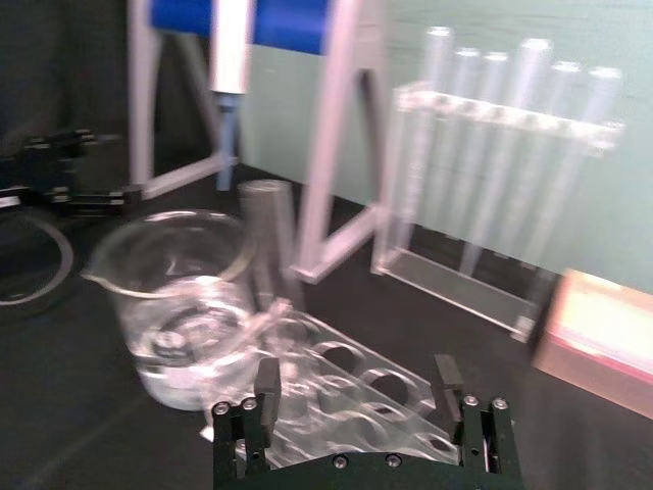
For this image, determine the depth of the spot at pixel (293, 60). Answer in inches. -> It's about 32.8 inches away.
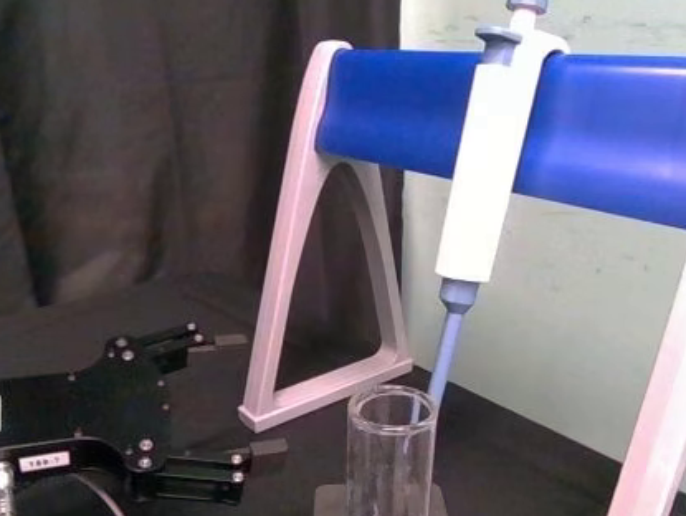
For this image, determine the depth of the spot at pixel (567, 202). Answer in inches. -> It's about 12.2 inches away.
